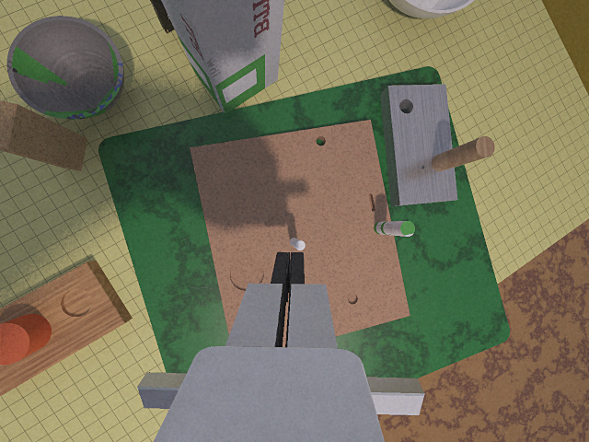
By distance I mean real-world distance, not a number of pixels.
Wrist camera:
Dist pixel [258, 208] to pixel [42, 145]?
17 centimetres
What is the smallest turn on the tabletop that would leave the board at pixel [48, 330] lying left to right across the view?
30 deg
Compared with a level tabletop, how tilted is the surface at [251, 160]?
0 deg
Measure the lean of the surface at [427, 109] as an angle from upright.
90 deg
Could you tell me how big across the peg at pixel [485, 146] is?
2 centimetres
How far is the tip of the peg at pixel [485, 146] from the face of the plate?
5 centimetres
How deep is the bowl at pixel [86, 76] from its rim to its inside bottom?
3 centimetres
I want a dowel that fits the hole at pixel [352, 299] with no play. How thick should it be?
1 centimetre
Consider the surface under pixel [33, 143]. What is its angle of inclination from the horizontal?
90 deg
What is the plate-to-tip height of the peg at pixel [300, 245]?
4 centimetres
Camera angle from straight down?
7 deg
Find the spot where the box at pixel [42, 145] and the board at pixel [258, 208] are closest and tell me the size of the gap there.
10 centimetres
